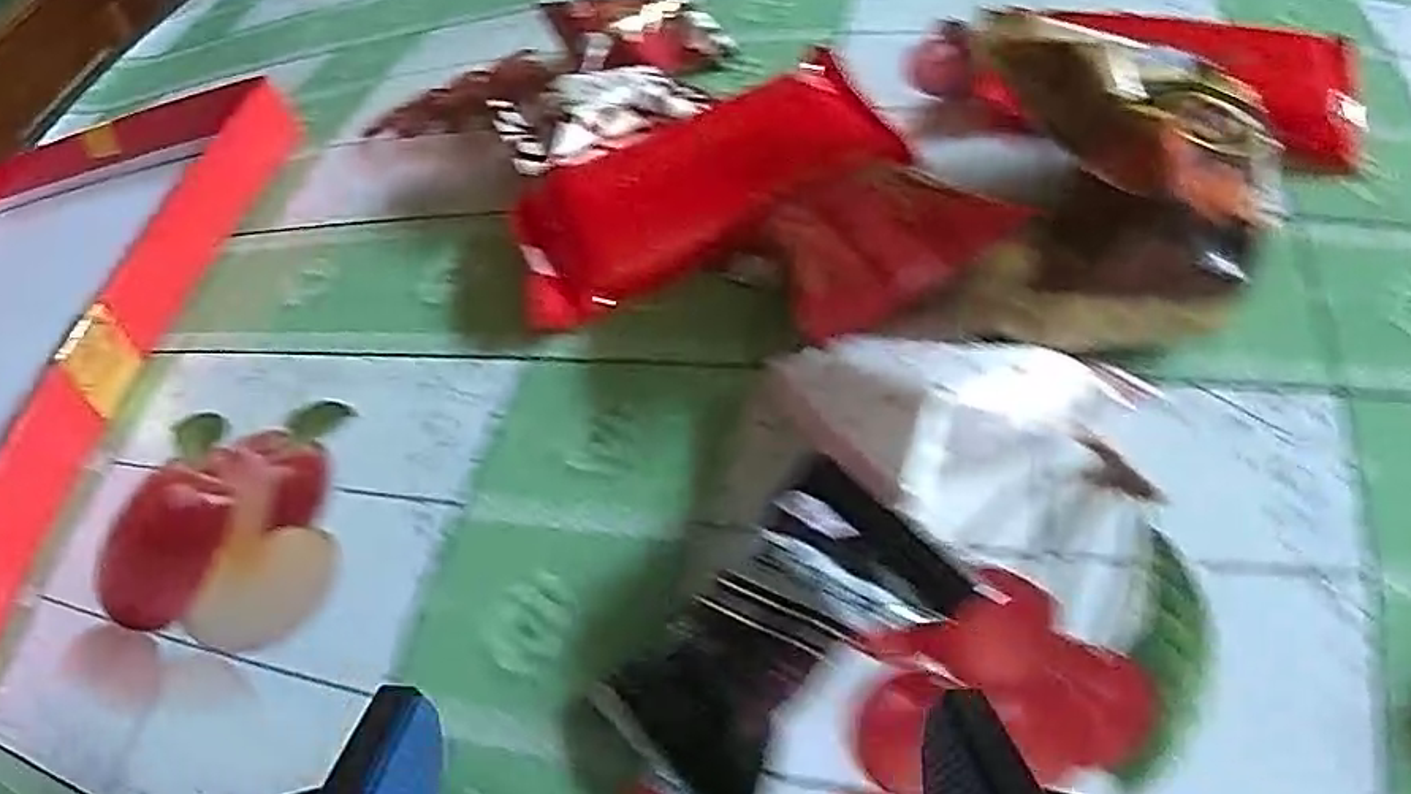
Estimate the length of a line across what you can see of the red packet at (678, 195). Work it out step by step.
Physical size: about 10.4 cm
Opposite edges: (524, 266), (870, 107)
Size in pixels = sqrt((870 - 524)^2 + (266 - 107)^2) = 381 px
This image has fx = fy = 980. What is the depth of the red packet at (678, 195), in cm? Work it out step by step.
Distance from the camera = focal length * physical size / size in pixels = 980 * 10.4 / 381 = 26.8 cm
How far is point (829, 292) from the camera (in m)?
0.19
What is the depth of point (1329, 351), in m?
0.18
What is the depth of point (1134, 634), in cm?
16.0
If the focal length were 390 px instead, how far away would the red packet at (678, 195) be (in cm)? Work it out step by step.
Distance from the camera = focal length * physical size / size in pixels = 390 * 10.4 / 381 = 10.6 cm
